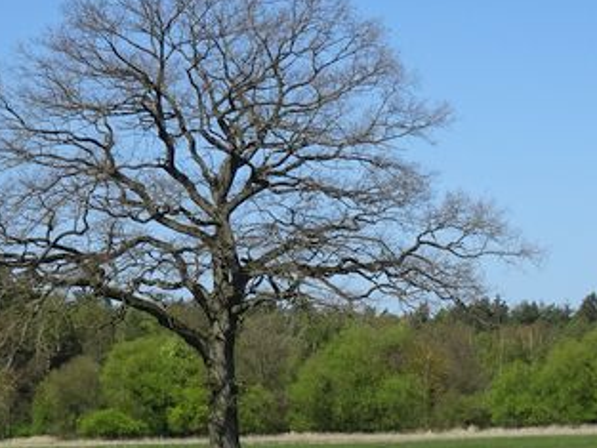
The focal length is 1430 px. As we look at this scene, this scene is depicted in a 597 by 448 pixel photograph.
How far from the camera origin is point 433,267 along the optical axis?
3686cm

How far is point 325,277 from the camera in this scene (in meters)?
36.8

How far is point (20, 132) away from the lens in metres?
37.6

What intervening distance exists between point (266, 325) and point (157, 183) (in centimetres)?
498

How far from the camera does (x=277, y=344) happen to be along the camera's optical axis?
40.4 metres

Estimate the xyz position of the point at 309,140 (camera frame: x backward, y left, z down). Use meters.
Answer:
(-37.29, -0.30, -2.19)

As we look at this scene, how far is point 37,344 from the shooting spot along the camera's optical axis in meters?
35.8

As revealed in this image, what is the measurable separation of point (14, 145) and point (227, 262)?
6462 millimetres

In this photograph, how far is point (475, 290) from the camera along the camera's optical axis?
120 ft

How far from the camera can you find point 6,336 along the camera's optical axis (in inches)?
1404

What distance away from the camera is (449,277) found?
1449 inches

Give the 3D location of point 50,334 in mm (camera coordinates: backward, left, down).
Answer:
(-36440, 6324, 2821)

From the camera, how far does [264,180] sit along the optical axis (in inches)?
1487

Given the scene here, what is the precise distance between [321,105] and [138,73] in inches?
192

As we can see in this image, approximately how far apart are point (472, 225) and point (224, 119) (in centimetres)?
707

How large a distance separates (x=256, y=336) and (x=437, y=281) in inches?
349

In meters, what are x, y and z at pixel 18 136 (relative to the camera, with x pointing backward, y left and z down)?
(-37.57, 7.37, -2.31)

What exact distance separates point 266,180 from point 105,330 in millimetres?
5787
